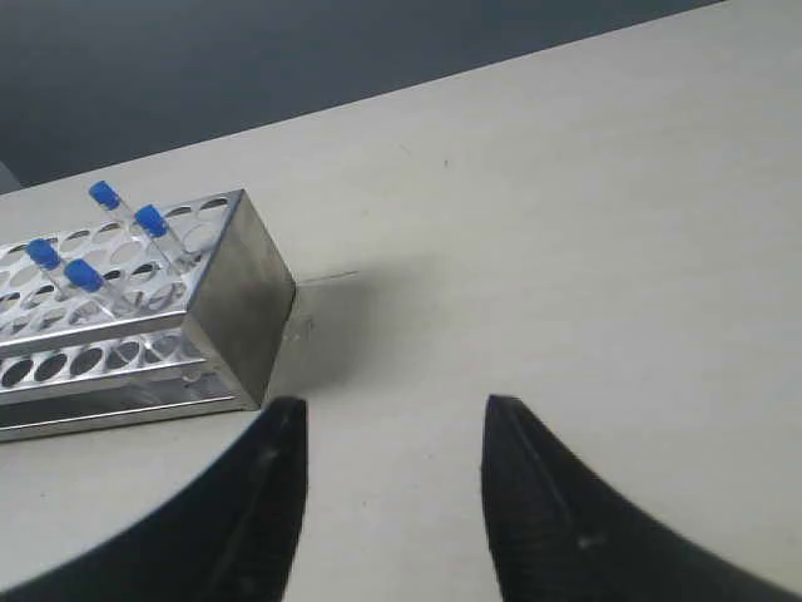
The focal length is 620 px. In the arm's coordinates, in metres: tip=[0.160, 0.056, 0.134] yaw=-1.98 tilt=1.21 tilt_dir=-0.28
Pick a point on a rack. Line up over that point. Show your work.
Rack: at (233, 302)
Spot straight below the gripper: below the picture
Error right in the picture ≈ -0.133 m
Error up in the picture ≈ 0.184 m
Picture right, in the arm's axes = (cos(yaw), sin(yaw)) = (cos(-1.98), sin(-1.98)) = (-0.398, -0.917)
Picture up, in the arm's axes = (-sin(yaw), cos(yaw)) = (0.917, -0.398)
Move = error right × picture right + error up × picture up = -0.133 × (-0.398, -0.917) + 0.184 × (0.917, -0.398) = (0.222, 0.049) m
Target = tip + move = (0.160, 0.056) + (0.222, 0.049) = (0.382, 0.105) m
Distance to move = √(0.222² + 0.049²) = 0.227 m
Lined up already (within 0.02 m)? 0.227 ≥ 0.02, so no
